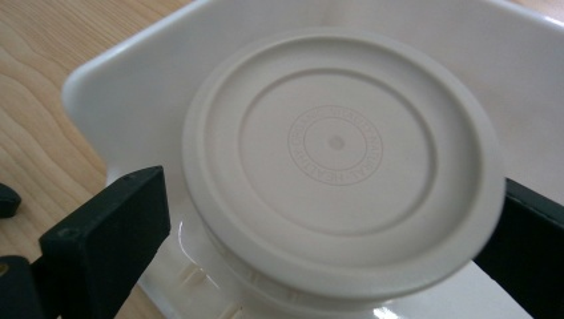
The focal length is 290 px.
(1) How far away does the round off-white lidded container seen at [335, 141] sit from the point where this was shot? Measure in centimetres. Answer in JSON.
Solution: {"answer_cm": 7.8}
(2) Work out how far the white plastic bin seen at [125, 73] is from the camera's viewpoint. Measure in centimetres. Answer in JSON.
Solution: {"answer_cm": 8.9}
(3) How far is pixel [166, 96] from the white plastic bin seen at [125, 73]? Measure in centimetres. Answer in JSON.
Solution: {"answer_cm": 1.8}
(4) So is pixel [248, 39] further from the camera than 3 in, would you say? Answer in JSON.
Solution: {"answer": true}
